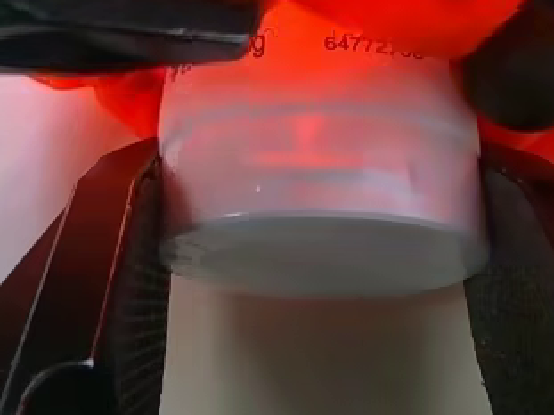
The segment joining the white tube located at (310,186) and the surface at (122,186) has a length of twenty-one millimetres.
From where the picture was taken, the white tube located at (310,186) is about seventy-two millimetres away.
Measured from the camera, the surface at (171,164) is eighty-two millimetres away.
